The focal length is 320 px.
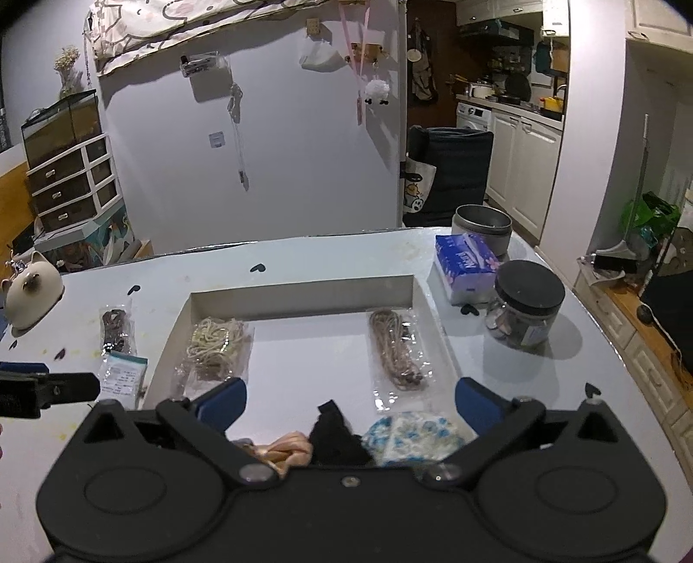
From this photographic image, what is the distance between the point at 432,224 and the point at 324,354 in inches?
44.62

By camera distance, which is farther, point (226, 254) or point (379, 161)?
point (379, 161)

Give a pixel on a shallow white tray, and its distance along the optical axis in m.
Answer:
[303,295], 0.439 m

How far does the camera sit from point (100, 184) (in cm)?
88.1

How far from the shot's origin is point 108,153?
0.90 m

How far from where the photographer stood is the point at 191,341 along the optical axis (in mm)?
396

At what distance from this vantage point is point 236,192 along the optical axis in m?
1.15

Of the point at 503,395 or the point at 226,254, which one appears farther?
the point at 226,254

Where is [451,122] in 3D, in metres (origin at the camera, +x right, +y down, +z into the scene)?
(1.013, -1.854, 2.863)

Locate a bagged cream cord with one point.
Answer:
[215, 347]

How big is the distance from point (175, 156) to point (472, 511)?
4.393ft

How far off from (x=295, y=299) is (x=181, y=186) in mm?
997

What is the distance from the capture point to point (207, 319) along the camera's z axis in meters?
0.41

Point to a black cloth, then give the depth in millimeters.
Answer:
(334, 433), 269 millimeters

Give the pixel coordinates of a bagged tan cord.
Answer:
[396,351]

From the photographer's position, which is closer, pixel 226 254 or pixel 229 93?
pixel 226 254

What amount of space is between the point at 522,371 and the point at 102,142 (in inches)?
57.99

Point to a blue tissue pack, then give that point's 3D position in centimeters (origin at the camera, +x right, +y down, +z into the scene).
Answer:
(466, 269), at (15.8, -4.5, 43.1)

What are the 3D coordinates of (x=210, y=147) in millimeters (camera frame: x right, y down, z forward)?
(-534, -575, 1019)

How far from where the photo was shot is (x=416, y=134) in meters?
1.13

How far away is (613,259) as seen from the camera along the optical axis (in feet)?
4.07

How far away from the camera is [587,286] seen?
4.625ft

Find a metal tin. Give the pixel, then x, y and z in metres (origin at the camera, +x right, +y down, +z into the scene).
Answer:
[481,230], at (0.220, -0.122, 0.515)
